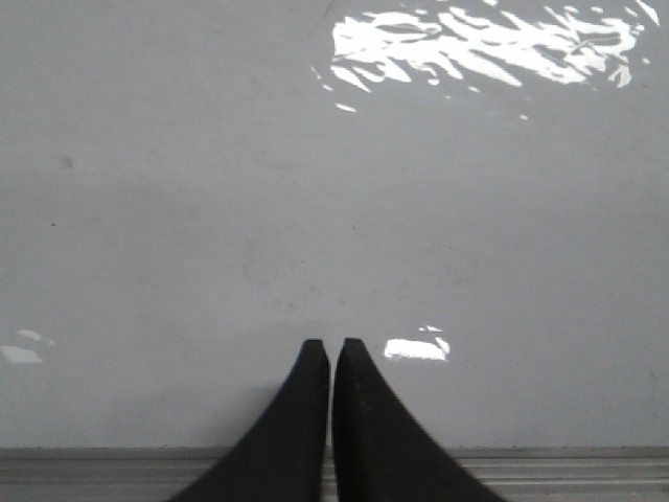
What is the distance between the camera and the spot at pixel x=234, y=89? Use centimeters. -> 16 centimeters
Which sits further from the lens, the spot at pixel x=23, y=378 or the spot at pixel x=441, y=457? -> the spot at pixel x=23, y=378
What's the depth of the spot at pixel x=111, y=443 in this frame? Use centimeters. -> 15 centimeters
